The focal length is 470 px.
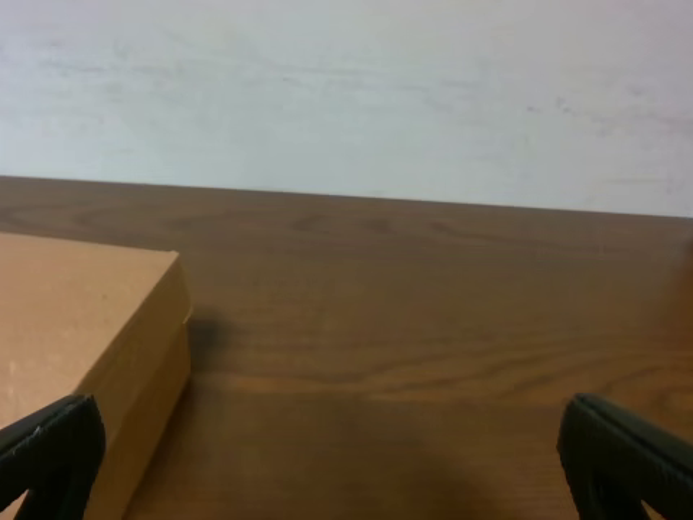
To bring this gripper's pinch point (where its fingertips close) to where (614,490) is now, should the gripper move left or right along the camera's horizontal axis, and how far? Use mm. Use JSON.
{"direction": "right", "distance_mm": 50}

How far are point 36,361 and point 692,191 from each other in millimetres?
764

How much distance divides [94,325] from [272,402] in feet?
0.44

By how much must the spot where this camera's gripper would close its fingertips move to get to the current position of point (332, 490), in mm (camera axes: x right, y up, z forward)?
(-3, -94, 166)

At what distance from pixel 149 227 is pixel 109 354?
32.2cm

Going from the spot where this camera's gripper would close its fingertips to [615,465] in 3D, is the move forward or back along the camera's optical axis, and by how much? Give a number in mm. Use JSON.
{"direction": "back", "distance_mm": 19}

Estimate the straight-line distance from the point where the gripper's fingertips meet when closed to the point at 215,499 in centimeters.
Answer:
19.2

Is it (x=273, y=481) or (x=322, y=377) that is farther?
(x=322, y=377)

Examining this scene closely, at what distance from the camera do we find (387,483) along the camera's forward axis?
0.883ft

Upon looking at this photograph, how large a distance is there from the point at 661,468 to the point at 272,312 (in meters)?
0.34

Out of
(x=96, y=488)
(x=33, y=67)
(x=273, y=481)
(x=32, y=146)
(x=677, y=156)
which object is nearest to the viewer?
(x=96, y=488)

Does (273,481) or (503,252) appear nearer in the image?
(273,481)

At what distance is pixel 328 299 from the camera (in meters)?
0.42

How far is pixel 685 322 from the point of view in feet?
1.46

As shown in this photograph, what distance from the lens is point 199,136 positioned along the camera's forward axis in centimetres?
57.4

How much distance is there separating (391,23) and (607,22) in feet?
0.80

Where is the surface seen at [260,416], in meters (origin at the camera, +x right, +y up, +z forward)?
(-0.056, -0.101, 0.299)

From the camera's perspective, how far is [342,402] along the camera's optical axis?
316mm

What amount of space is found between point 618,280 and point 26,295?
0.52 metres

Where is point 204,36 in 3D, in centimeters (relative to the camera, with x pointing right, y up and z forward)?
(-16.0, 25.1, 51.6)

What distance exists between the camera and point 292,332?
1.222 ft

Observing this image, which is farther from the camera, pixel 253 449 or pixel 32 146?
pixel 32 146

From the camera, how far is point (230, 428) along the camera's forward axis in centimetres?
28.8

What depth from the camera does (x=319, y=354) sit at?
35.4cm

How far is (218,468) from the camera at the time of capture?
26.4 centimetres

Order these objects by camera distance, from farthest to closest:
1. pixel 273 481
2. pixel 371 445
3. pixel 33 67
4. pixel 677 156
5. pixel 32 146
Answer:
pixel 677 156
pixel 32 146
pixel 33 67
pixel 371 445
pixel 273 481

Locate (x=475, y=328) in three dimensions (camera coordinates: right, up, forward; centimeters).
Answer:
(10.9, -5.8, 40.2)
